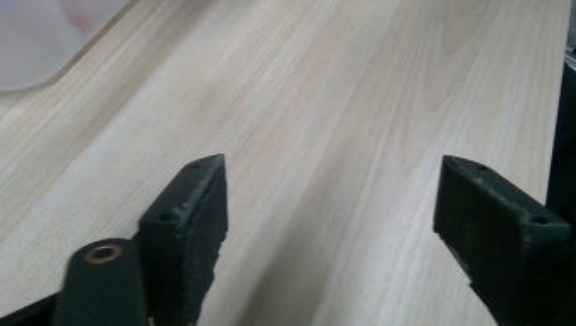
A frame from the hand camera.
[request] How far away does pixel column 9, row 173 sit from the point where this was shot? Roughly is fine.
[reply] roughly 13 cm
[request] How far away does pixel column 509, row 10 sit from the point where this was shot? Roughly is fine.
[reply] roughly 23 cm
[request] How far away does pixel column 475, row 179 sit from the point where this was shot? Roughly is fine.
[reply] roughly 8 cm
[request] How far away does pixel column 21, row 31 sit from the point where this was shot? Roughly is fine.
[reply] roughly 12 cm
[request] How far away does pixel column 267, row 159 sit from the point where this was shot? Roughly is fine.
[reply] roughly 15 cm
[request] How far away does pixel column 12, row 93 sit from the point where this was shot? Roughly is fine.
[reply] roughly 15 cm
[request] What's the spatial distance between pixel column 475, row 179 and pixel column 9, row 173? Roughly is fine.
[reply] roughly 15 cm
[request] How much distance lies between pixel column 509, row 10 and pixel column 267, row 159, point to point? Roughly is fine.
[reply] roughly 19 cm
